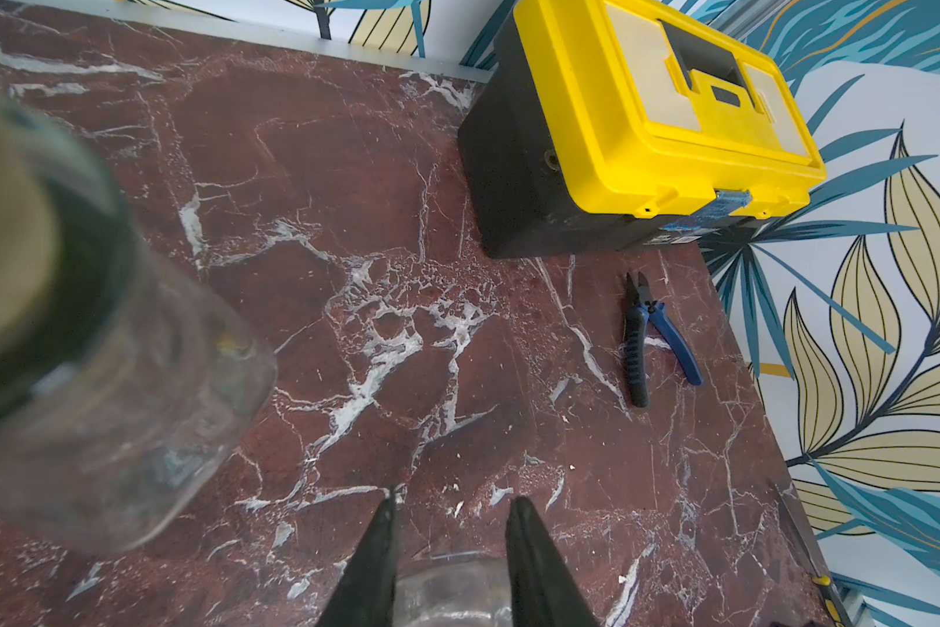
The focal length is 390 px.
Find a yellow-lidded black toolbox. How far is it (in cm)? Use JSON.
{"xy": [635, 133], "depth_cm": 24.6}
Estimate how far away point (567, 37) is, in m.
0.278
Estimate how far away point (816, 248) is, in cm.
52.1
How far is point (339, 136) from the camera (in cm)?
35.4
